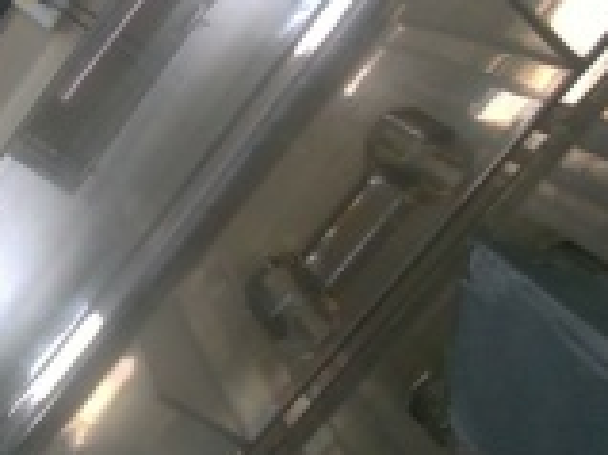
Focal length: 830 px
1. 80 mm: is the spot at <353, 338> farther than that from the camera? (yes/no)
yes
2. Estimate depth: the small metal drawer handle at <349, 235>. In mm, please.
120
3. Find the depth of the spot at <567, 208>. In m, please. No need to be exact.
0.13
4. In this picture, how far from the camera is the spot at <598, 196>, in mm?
133
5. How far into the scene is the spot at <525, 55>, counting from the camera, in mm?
120
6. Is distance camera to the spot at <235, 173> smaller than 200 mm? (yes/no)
yes
